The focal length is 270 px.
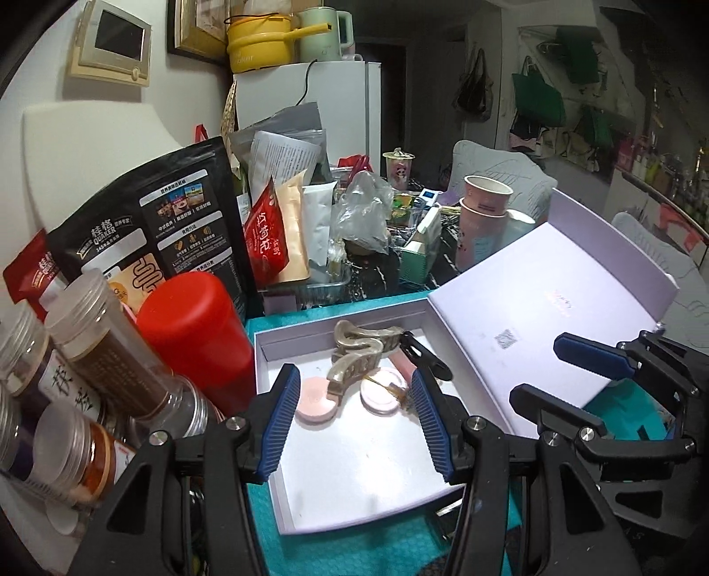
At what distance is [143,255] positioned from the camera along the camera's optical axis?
22.8cm

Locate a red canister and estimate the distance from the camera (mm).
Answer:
[200, 337], 202 mm

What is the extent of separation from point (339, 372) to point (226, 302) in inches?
5.17

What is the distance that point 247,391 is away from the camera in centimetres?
27.1

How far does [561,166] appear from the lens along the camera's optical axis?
5.182ft

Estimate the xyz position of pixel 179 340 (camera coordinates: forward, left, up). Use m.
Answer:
(0.189, 0.142, -0.034)

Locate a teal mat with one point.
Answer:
(355, 554)

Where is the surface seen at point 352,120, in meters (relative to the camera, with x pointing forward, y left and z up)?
(0.813, 0.003, 0.634)

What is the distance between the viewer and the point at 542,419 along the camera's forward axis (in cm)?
9.2

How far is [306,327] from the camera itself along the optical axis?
1.045 ft

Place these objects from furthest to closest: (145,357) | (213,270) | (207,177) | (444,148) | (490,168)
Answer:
(444,148)
(490,168)
(213,270)
(207,177)
(145,357)

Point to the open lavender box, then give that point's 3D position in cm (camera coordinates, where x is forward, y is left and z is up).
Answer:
(284,501), at (19.4, 6.3, -18.5)

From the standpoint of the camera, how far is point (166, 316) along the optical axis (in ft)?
0.636

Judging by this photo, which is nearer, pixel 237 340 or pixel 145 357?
pixel 145 357

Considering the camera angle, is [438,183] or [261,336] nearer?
[261,336]

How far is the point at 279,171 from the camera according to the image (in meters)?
0.450

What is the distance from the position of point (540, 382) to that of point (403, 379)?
0.506ft

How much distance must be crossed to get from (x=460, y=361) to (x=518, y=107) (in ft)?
6.365

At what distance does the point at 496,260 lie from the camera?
32.1cm

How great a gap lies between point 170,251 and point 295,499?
29.1cm
